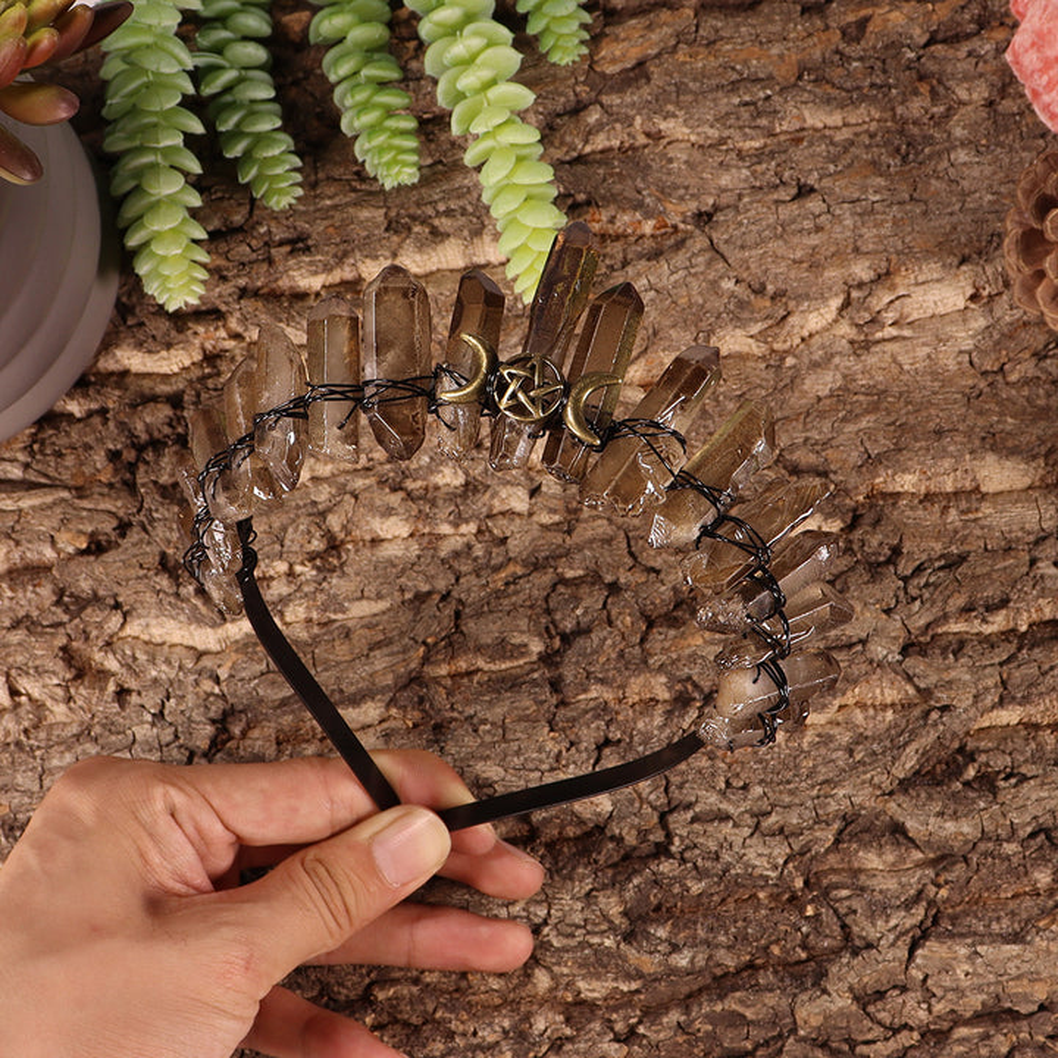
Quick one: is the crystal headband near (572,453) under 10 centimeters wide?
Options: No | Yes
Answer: No
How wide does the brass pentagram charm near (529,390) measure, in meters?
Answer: 0.016 meters.
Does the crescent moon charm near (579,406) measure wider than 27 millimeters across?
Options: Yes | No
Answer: No
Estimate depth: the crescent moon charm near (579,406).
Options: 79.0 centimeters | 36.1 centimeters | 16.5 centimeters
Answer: 36.1 centimeters
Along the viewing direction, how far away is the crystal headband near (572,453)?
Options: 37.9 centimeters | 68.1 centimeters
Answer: 37.9 centimeters
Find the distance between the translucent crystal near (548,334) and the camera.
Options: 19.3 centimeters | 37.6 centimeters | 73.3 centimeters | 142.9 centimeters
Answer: 37.6 centimeters
